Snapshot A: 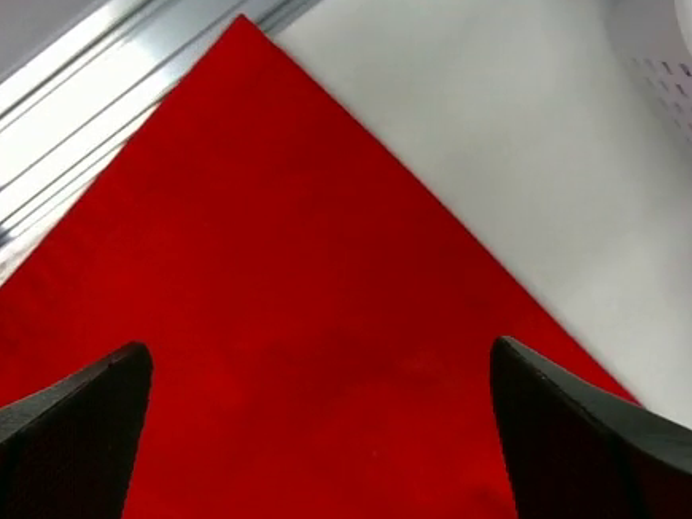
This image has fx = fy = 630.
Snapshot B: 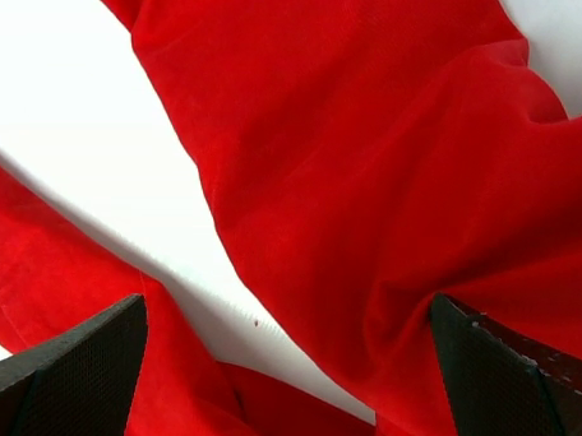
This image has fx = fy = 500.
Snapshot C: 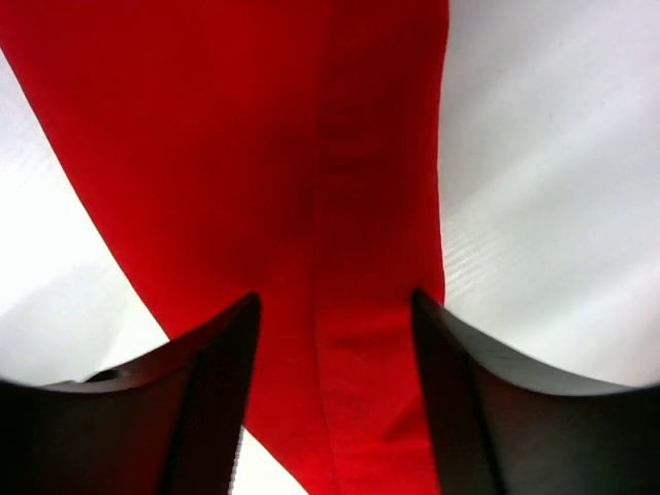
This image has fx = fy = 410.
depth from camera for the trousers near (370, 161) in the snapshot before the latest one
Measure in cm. 20.5 centimetres
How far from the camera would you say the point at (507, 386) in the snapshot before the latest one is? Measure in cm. 9.7 centimetres
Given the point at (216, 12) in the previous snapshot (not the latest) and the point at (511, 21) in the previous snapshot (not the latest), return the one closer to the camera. The point at (511, 21) in the previous snapshot (not the latest)
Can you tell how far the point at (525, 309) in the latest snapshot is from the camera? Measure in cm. 19.4 centimetres
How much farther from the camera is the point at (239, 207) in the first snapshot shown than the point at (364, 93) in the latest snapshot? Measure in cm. 13.1 centimetres
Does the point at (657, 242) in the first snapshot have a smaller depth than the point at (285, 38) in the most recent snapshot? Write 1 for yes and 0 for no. 0
